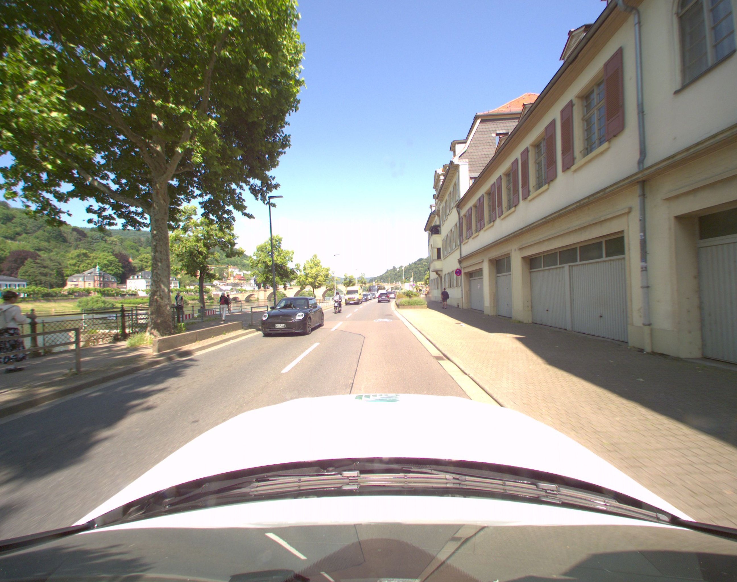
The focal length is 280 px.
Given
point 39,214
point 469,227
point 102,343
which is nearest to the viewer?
point 102,343

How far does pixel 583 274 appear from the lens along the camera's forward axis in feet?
27.7

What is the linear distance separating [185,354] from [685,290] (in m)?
11.2

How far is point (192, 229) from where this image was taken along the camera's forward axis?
19343 millimetres

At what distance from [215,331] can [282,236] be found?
23.5m

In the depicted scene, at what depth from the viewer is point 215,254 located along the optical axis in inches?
846

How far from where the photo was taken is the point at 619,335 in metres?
7.20

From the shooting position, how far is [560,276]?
958 cm

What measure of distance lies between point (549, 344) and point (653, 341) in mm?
1955

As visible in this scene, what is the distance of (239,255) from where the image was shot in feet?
71.6

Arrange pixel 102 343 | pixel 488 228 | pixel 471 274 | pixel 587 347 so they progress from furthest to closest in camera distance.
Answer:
pixel 471 274
pixel 488 228
pixel 102 343
pixel 587 347

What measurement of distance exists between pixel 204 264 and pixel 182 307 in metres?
7.81

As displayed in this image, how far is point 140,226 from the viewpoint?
42.7 ft

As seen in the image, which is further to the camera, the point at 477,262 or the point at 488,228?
the point at 477,262

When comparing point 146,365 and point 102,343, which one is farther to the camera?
point 102,343

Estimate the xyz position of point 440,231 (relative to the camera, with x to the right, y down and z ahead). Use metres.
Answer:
(8.05, -6.92, 33.31)

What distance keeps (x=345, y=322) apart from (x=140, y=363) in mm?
8917

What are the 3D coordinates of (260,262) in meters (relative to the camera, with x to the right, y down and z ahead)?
(-12.71, -3.00, 30.99)

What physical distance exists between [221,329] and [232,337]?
64 cm

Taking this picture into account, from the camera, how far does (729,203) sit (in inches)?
181

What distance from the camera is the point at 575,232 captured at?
8.27m

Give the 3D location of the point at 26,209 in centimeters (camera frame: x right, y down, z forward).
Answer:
(-1213, -275, 964)

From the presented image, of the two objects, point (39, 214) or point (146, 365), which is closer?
point (146, 365)
